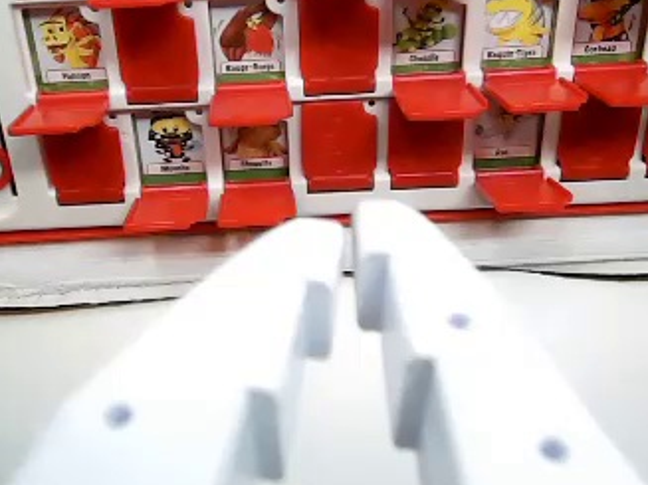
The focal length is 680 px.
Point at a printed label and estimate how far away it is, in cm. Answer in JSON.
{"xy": [64, 40], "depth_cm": 24.6}
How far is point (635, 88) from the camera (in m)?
0.235
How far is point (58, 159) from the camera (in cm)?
25.6
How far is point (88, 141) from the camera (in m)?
0.254
